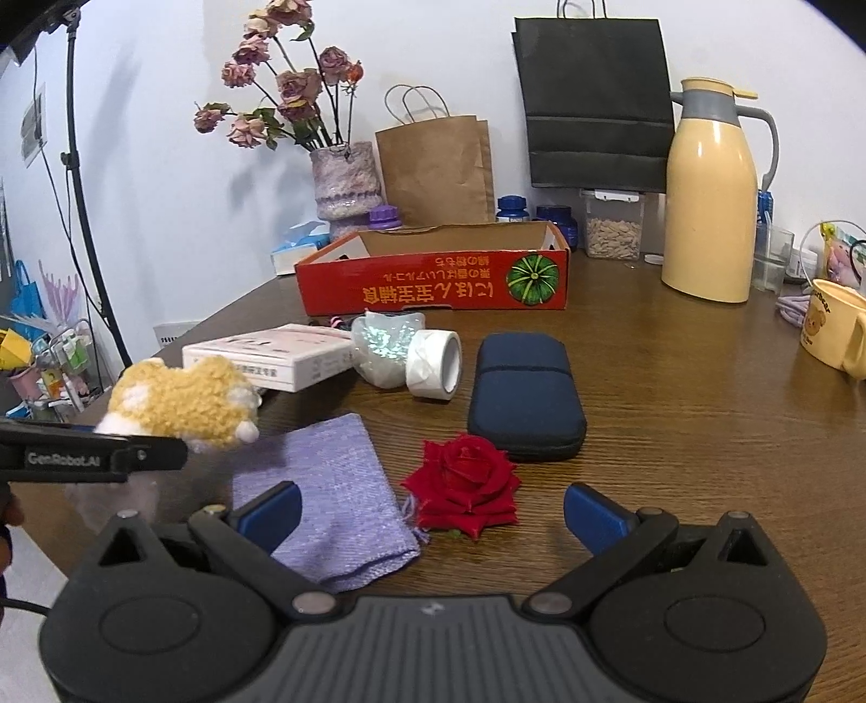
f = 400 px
Operator: Hit the white box @ (270, 352) sideways toward the farthest side edge of the frame. Which way is that, left or right?
Robot: Right
Operator: If the photo were a map with north at the top, would the tape roll be north of the red rose @ (461, 482)?
Robot: Yes
